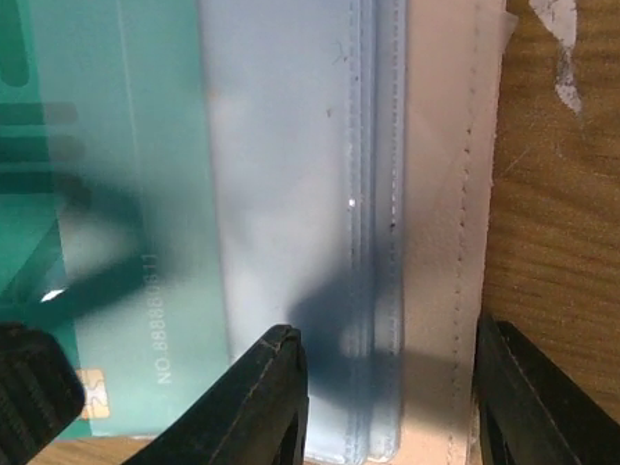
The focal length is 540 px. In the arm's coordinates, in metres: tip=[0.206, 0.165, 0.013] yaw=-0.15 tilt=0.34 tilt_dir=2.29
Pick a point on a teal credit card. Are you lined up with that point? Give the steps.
Teal credit card: at (79, 224)
Going straight down, the gripper lands at: (391, 354)
Offset right in the picture ≈ -0.050 m
Offset up in the picture ≈ 0.024 m
Picture right, in the arm's axes = (cos(yaw), sin(yaw)) = (cos(-0.15), sin(-0.15)) = (0.989, -0.149)
Picture up, in the arm's axes = (-sin(yaw), cos(yaw)) = (0.149, 0.989)
Move = offset right × picture right + offset up × picture up = -0.050 × (0.989, -0.149) + 0.024 × (0.149, 0.989) = (-0.046, 0.031) m
Target = tip + move = (0.206, 0.165) + (-0.046, 0.031) = (0.160, 0.196) m
Distance to move = √((-0.046)² + 0.031²) = 0.055 m
Lined up (within 0.02 m)? 0.055 ≥ 0.02, so no
